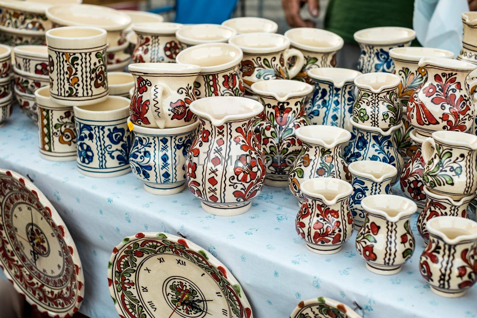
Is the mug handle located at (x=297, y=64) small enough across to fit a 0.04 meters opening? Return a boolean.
True

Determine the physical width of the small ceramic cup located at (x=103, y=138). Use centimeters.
7.9 centimeters

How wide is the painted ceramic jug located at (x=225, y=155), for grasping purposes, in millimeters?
99 millimeters

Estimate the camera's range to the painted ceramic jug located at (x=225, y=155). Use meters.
0.941 meters

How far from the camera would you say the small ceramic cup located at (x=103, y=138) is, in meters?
1.071 meters

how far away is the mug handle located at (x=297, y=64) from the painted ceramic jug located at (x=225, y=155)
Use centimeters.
25.2 centimeters

